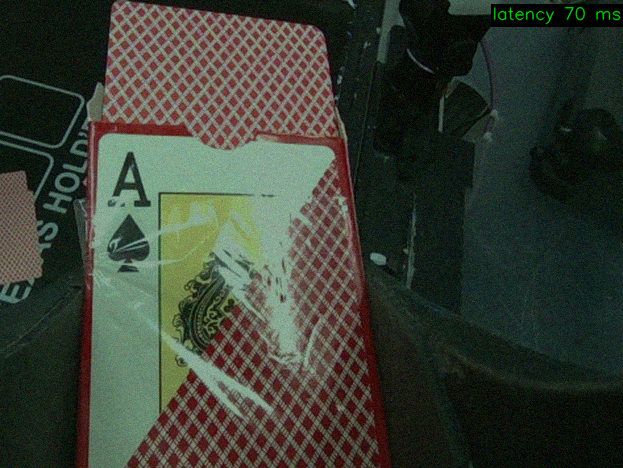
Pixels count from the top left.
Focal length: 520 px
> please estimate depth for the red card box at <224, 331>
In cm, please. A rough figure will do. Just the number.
11
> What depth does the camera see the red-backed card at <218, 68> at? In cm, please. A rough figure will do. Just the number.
14
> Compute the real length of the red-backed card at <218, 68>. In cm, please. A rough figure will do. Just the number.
6
